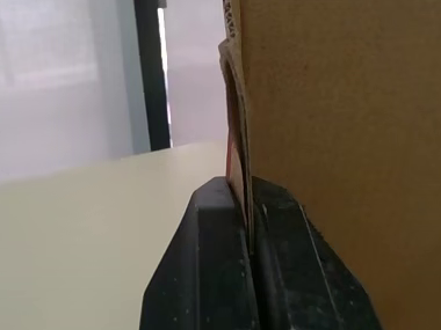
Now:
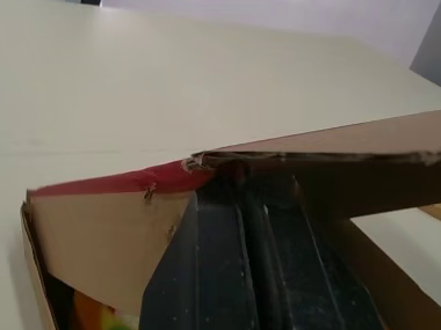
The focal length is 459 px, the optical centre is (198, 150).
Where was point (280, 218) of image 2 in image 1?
on the gripper
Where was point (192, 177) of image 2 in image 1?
on the gripper
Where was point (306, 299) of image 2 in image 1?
on the gripper
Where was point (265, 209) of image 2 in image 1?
on the gripper
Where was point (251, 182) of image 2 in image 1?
on the gripper
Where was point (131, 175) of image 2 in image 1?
moved
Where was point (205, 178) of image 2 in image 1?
on the gripper
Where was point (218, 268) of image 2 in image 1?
on the gripper
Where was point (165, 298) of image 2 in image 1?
on the gripper
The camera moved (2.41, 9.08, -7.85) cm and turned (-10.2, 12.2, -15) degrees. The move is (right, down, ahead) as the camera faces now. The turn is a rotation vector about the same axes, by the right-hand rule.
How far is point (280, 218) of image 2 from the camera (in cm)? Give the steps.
In image 1: it moves with the camera, so can't triangulate
Depth ≈ 7.1 cm
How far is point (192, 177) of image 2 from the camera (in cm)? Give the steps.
In image 1: it moves with the camera, so can't triangulate
Depth ≈ 9.6 cm
